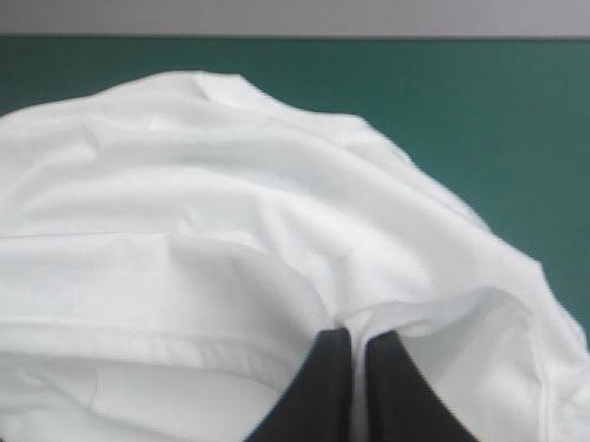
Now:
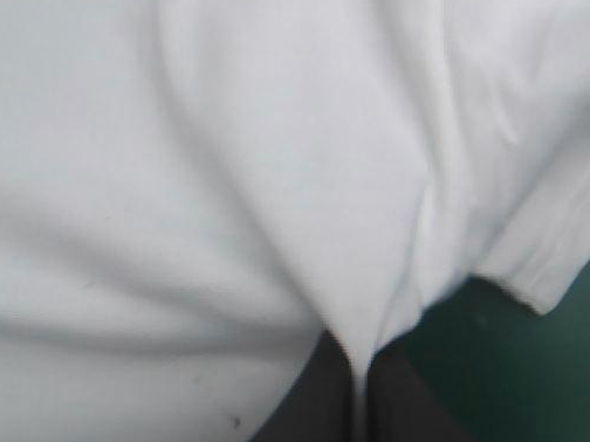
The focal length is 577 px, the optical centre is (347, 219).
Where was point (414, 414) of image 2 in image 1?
on the gripper
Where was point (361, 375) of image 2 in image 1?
on the gripper
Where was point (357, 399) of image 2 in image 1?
on the gripper
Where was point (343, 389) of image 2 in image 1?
on the gripper
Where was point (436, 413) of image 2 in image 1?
on the gripper
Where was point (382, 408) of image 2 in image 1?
on the gripper
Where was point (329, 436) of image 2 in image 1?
on the gripper
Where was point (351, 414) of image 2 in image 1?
on the gripper
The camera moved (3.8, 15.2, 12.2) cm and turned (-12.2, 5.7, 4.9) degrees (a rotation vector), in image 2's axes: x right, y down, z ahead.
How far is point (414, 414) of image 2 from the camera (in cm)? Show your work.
In image 1: it moves with the camera, so can't triangulate
Estimated depth ≈ 8.5 cm
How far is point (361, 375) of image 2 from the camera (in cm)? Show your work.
In image 1: it moves with the camera, so can't triangulate
Estimated depth ≈ 10.1 cm
